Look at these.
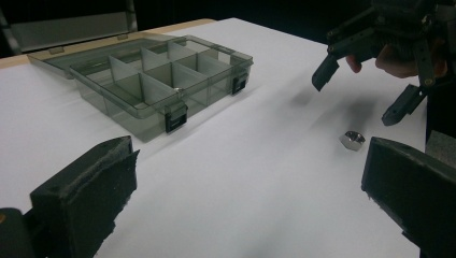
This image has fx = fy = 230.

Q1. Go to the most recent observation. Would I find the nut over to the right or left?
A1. right

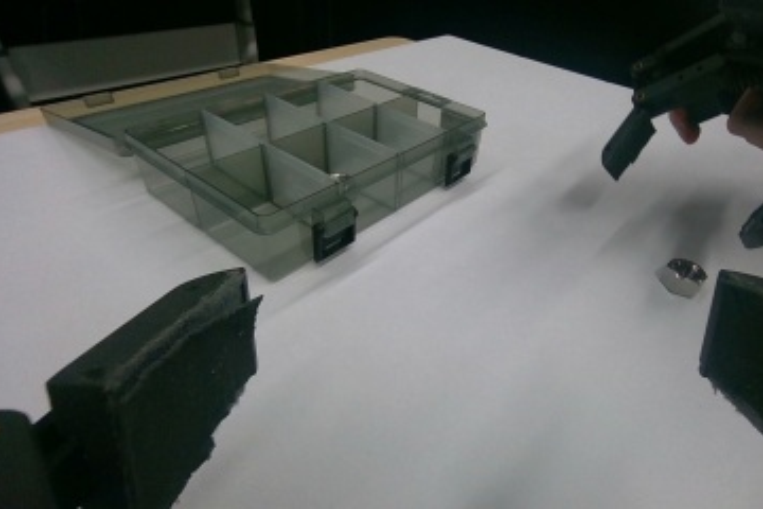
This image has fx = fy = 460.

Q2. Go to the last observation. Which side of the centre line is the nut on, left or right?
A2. right

